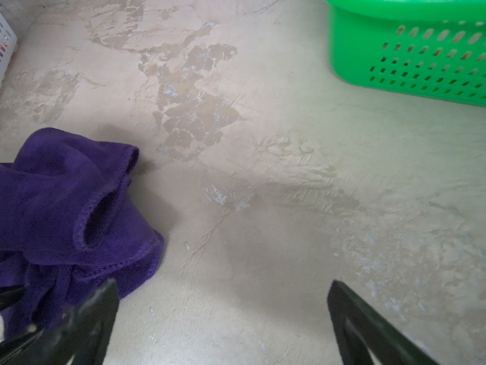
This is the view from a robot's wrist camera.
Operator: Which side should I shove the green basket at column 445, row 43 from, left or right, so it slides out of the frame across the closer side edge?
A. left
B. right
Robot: A.
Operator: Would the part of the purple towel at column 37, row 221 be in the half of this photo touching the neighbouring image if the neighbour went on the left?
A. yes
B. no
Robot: A.
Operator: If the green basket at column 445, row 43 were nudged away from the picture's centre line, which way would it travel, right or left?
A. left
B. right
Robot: B.
